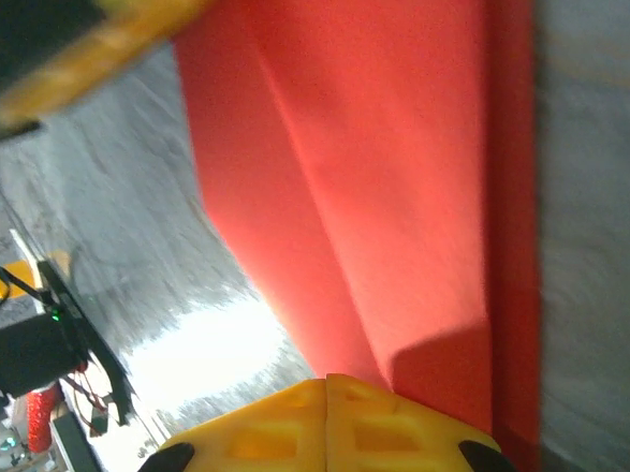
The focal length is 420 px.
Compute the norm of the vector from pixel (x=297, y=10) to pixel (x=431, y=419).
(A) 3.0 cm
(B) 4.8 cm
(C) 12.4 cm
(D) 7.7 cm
D

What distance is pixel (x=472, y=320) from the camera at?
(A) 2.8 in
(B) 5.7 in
A

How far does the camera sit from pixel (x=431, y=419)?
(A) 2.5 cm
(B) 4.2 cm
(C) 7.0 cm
C

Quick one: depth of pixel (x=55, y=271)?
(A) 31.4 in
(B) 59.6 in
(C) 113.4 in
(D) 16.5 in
D

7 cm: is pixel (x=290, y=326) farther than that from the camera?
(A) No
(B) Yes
B

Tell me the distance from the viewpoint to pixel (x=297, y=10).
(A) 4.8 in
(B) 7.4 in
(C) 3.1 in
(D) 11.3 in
C

